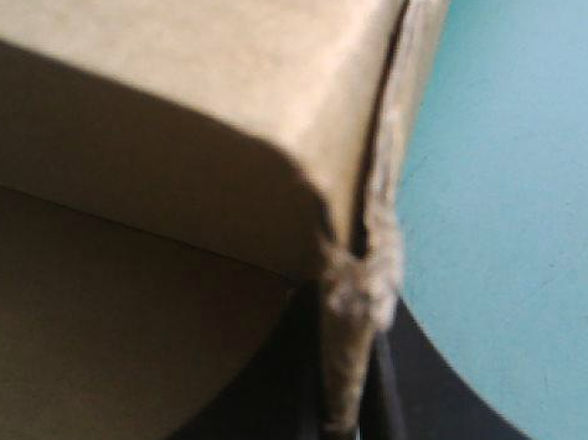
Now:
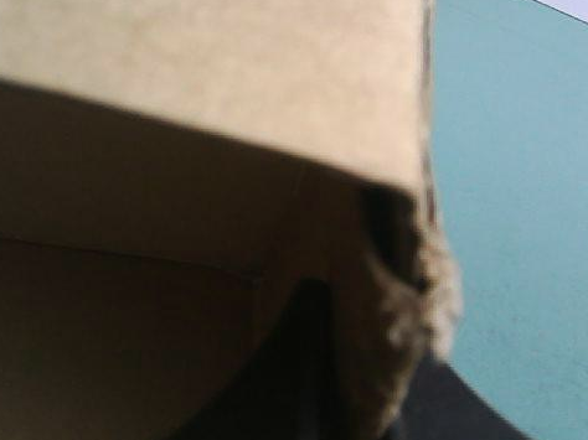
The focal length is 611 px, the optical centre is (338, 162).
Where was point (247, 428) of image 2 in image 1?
on the gripper
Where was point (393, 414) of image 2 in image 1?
on the gripper
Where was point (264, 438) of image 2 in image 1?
on the gripper
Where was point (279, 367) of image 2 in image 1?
on the gripper
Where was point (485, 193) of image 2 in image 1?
out of view
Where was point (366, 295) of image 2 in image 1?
on the gripper
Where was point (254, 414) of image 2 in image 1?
on the gripper
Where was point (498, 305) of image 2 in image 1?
out of view
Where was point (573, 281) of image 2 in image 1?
out of view
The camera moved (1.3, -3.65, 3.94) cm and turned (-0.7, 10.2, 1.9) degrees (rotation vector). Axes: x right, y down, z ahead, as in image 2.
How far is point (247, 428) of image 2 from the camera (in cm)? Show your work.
Match in image 1: it moves with the camera, so can't triangulate
Depth by eye ~ 7.0 cm
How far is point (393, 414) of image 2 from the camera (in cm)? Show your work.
Match in image 1: it moves with the camera, so can't triangulate
Depth by eye ~ 7.4 cm
